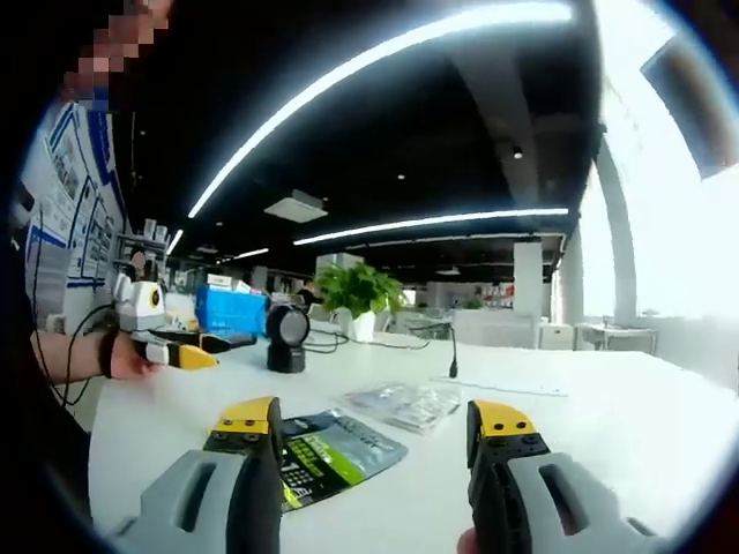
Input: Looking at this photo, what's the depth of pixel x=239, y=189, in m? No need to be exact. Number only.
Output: 3.53
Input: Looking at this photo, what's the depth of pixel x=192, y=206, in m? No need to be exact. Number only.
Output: 3.79
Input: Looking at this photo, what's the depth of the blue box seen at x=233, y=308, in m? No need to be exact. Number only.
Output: 0.65
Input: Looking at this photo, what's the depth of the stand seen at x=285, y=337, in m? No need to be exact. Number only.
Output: 0.44
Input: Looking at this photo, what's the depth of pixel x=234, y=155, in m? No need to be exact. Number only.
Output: 2.29
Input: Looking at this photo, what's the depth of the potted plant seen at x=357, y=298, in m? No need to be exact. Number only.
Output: 0.92
